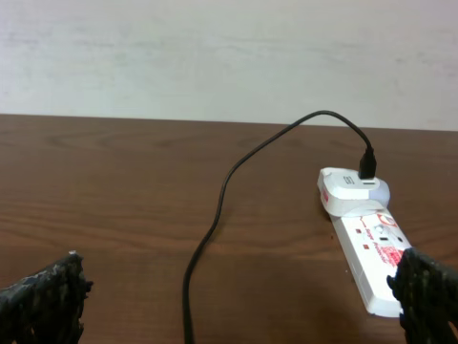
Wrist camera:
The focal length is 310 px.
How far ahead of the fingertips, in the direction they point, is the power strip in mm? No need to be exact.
176 millimeters

